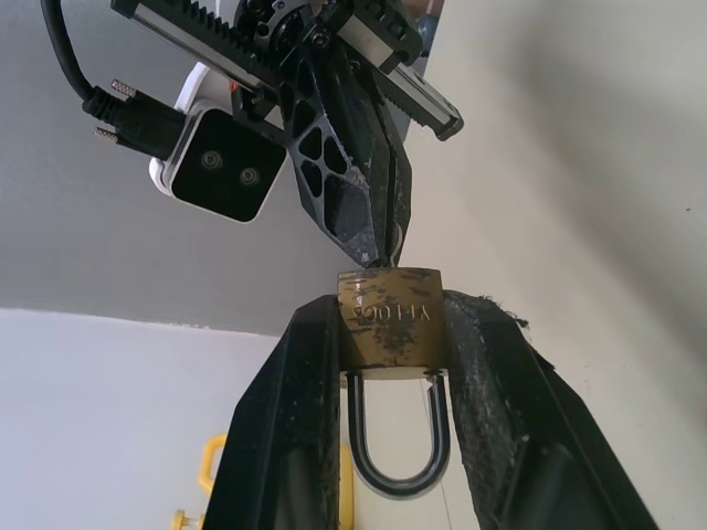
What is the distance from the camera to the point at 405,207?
111 mm

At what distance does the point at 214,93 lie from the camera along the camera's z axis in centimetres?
15.4

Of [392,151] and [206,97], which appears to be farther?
[206,97]

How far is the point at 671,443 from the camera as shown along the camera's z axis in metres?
0.149

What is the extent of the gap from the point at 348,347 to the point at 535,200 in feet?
0.669

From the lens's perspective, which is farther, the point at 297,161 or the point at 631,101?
the point at 631,101

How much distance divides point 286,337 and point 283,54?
0.090 m

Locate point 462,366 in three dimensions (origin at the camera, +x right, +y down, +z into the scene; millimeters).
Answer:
(20, 19, 81)

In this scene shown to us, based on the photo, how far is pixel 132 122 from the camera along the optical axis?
0.153m

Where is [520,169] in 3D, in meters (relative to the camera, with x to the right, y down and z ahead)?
(0.106, -0.061, 0.274)

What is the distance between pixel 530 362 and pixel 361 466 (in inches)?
1.94

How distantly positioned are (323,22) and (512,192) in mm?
197

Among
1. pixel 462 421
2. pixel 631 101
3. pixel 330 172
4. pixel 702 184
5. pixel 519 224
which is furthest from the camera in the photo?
pixel 519 224

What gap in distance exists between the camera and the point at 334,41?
0.399 ft

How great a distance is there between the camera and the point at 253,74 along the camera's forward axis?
0.134m

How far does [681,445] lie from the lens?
0.477ft

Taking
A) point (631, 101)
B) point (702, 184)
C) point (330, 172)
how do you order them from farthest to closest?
point (631, 101) → point (702, 184) → point (330, 172)

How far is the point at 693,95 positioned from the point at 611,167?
42 millimetres

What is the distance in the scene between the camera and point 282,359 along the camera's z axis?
0.074 m

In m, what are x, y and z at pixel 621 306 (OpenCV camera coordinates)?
(0.112, 0.017, 0.180)

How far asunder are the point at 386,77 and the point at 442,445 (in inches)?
4.45

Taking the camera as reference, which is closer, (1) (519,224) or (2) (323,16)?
(2) (323,16)

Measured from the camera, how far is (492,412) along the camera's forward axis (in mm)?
65
